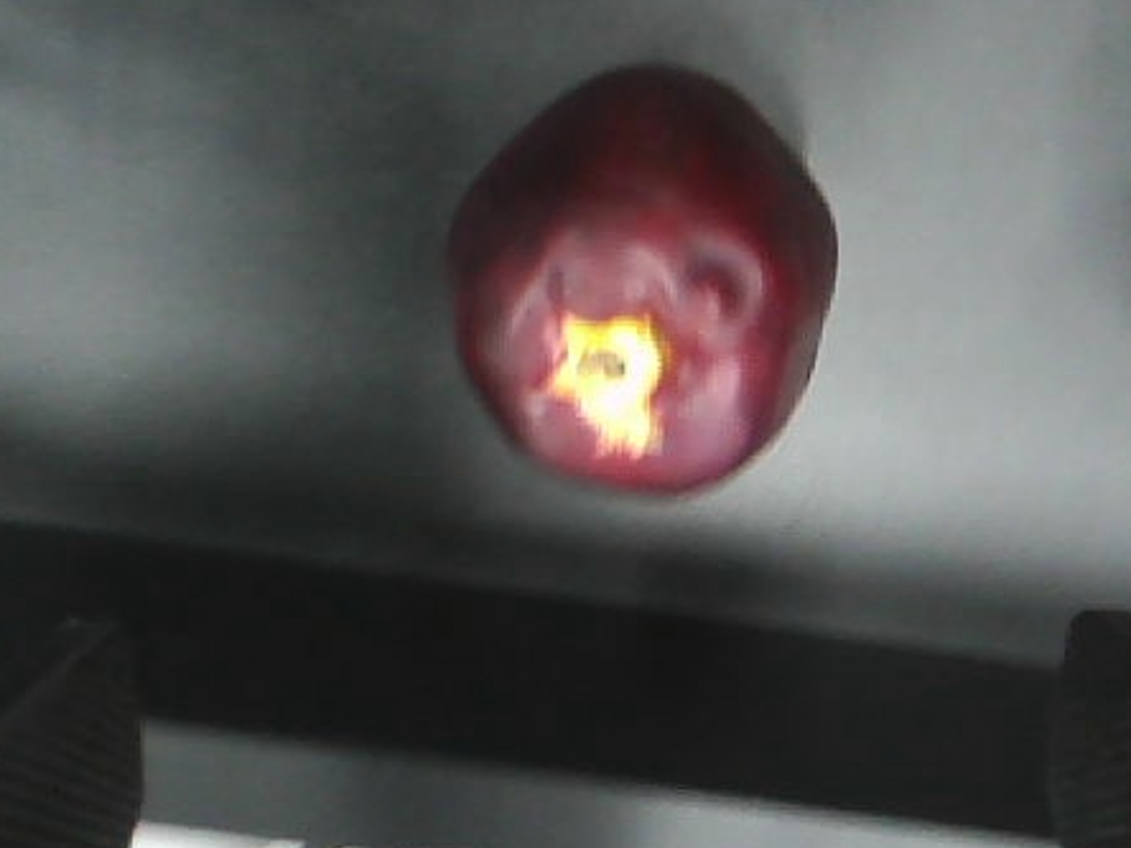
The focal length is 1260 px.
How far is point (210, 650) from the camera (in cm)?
25.9
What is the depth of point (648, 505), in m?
0.300
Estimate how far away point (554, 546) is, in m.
0.302
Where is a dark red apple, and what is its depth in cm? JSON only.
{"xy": [643, 250], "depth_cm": 20.6}
